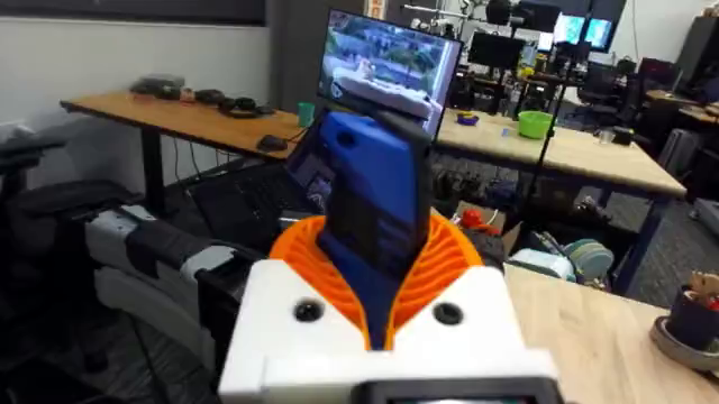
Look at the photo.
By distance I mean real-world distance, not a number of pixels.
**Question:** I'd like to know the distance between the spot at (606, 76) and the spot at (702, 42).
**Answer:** 1.18 metres

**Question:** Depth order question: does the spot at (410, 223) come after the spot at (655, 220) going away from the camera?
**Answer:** no

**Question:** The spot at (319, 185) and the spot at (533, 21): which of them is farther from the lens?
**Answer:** the spot at (533, 21)

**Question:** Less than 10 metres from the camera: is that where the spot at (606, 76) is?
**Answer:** yes

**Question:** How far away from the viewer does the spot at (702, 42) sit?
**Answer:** 5.55 metres

